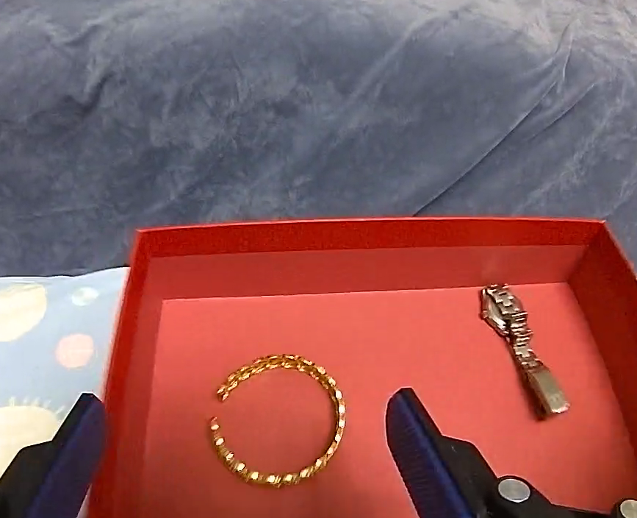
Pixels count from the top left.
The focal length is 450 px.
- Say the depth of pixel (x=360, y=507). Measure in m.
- 0.163 m
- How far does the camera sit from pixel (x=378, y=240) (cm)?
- 20.9 cm
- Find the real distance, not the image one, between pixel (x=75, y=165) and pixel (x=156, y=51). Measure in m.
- 0.218 m
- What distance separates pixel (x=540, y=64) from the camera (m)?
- 0.583 m
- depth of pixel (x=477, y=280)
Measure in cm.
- 23.6 cm
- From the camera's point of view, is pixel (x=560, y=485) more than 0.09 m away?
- yes
